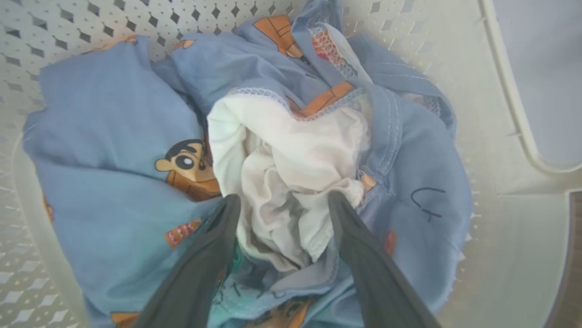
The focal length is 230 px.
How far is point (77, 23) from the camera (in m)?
0.098
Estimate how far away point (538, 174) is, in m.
0.098
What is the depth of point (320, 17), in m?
0.128
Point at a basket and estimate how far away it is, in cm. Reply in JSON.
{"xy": [439, 32], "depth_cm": 11.2}
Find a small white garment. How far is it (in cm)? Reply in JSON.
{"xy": [285, 158], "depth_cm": 9.2}
